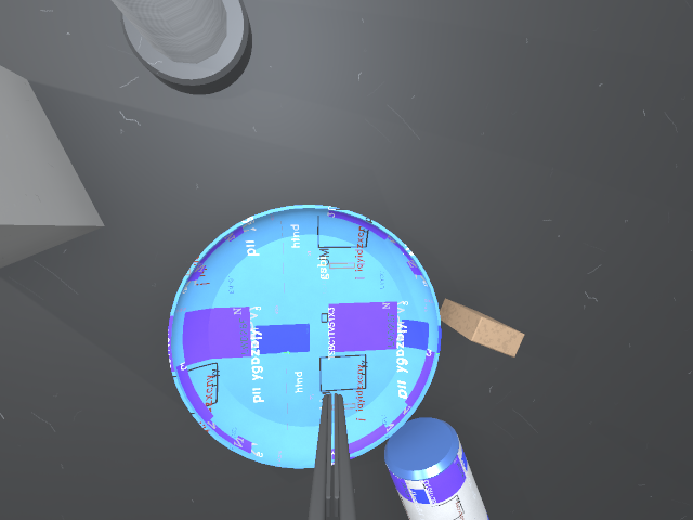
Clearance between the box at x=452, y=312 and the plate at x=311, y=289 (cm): 0.8
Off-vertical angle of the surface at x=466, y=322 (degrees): 0
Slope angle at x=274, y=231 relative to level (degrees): 35
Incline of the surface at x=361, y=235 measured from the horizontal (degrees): 37
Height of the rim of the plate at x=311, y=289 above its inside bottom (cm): 2.1
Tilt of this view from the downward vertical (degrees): 9
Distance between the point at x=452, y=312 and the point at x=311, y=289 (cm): 12.4
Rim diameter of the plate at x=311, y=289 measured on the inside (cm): 21.6
